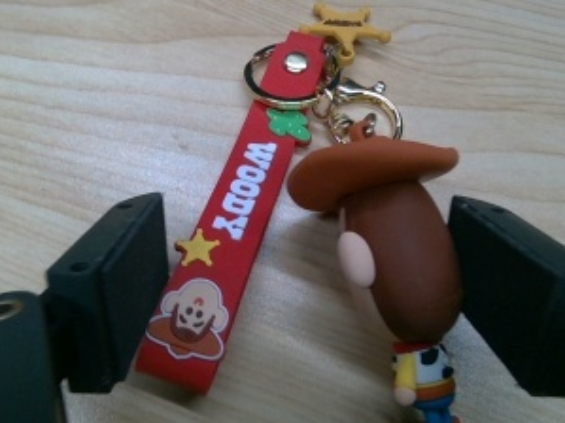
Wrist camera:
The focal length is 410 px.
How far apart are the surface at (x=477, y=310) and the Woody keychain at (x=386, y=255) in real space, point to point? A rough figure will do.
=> 2 cm.
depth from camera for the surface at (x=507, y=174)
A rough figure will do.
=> 13 cm.
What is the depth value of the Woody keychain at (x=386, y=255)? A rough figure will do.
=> 9 cm.
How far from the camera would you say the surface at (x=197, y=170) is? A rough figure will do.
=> 12 cm.
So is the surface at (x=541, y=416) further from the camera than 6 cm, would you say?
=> Yes.
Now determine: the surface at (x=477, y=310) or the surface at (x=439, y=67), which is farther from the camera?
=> The surface at (x=439, y=67).
